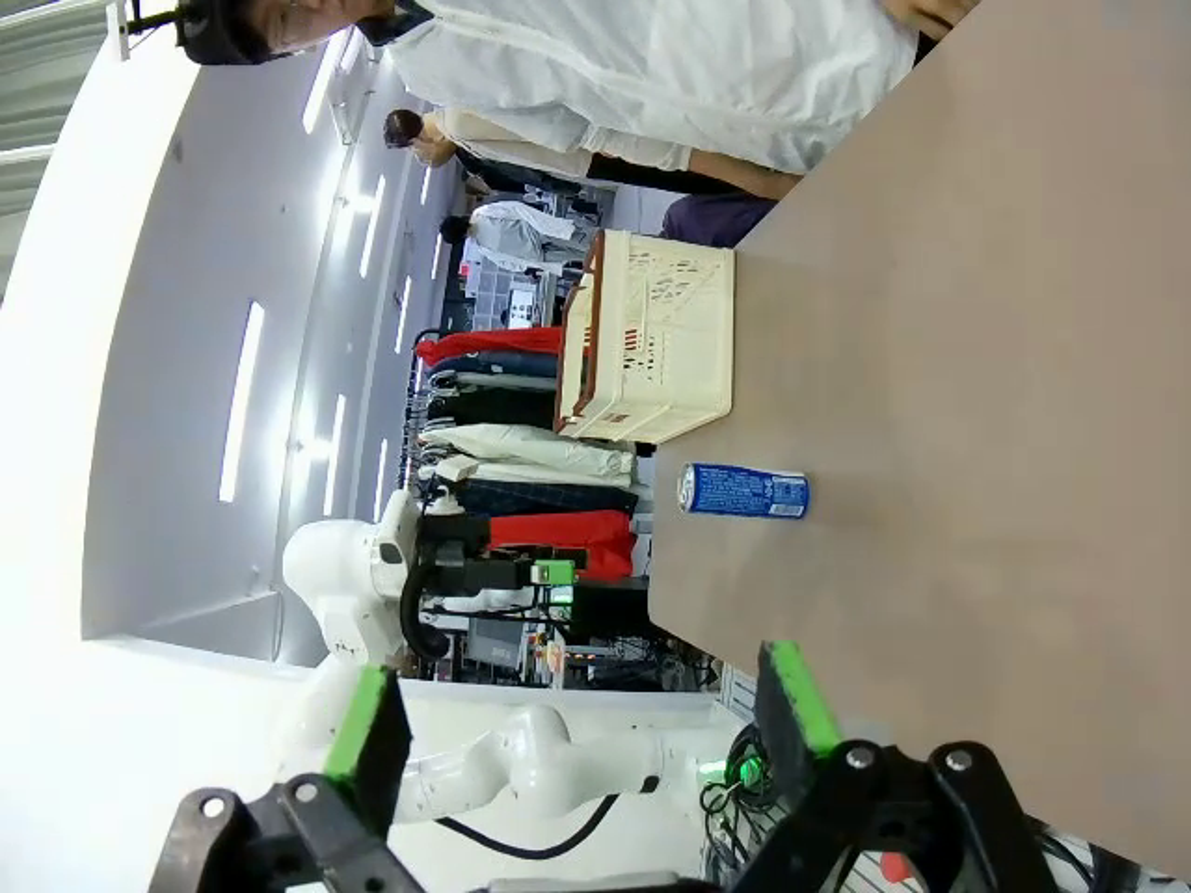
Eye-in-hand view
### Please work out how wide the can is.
2.0 inches.

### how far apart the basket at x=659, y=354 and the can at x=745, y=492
11.7 inches.

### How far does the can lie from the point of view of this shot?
26.8 inches.

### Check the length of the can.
5.5 inches.

